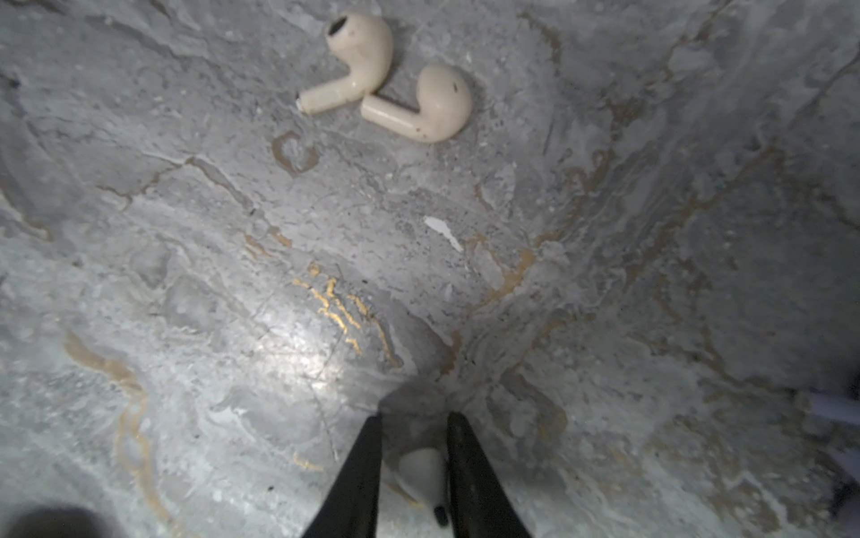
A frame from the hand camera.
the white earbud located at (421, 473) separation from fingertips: 1.1 centimeters.
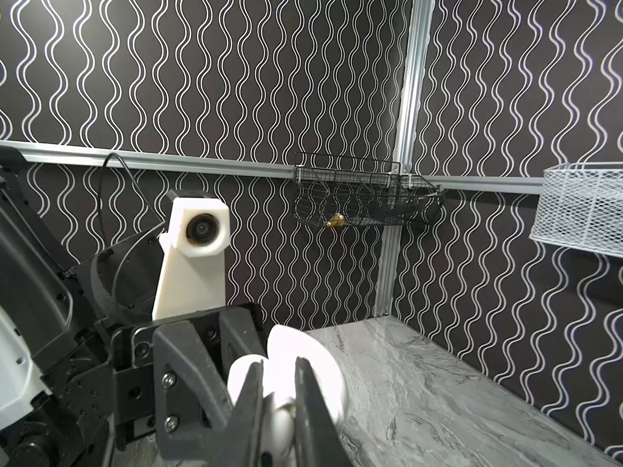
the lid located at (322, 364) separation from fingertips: 2.1 centimeters.
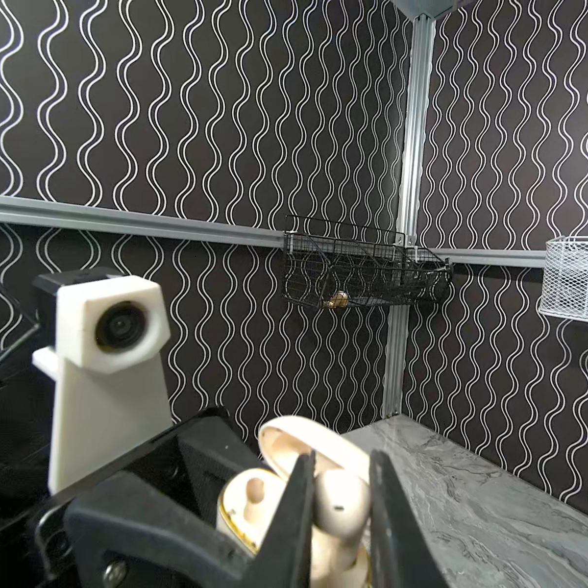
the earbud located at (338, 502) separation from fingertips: 1.9 centimeters.
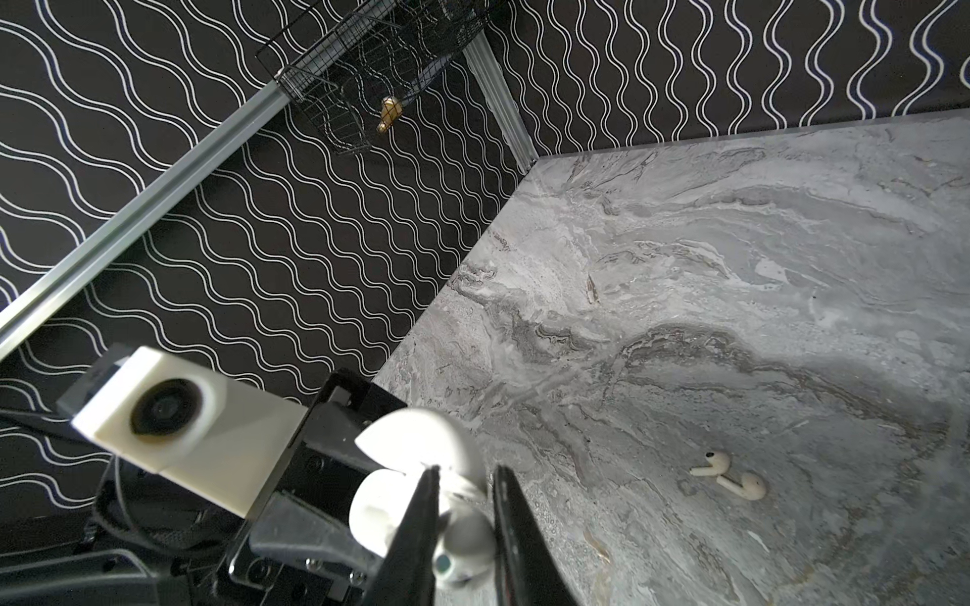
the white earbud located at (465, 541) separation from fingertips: 1.2 centimeters.
